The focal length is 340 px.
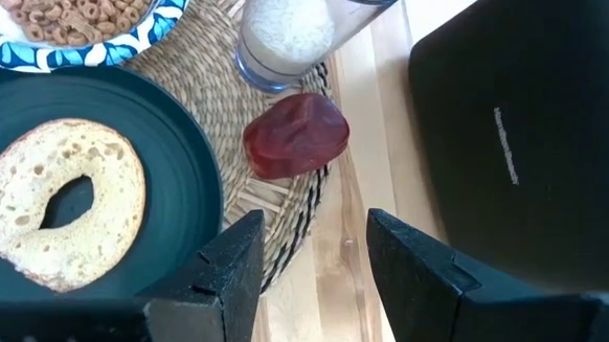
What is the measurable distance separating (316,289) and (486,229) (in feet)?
0.49

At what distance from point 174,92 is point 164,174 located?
2.77 inches

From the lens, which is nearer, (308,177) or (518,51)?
(518,51)

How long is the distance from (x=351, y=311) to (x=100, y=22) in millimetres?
307

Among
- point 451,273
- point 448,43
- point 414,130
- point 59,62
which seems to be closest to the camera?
point 451,273

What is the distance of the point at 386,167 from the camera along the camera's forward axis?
1.102 feet

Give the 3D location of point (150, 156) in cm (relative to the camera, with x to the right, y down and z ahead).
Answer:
(-11.2, -1.1, 24.3)

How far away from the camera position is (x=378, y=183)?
0.33 metres

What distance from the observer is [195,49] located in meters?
0.28

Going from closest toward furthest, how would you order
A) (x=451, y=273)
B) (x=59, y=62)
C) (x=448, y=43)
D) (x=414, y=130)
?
(x=451, y=273), (x=59, y=62), (x=448, y=43), (x=414, y=130)

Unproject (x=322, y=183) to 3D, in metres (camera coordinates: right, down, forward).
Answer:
(0.016, 0.011, 0.304)

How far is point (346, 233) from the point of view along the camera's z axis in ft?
1.02

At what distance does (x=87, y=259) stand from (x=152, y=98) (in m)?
0.12

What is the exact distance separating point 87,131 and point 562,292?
337mm

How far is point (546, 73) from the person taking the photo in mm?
213

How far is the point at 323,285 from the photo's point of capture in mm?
296

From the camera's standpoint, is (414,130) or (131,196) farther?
(414,130)

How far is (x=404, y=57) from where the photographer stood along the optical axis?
1.189 feet

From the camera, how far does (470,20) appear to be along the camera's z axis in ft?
0.84

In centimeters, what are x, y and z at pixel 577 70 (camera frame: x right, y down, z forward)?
(15.6, -5.8, 19.9)

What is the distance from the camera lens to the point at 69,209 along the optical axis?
0.22 m

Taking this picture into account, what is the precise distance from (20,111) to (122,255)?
11.5 centimetres

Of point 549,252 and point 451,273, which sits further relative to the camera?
point 549,252
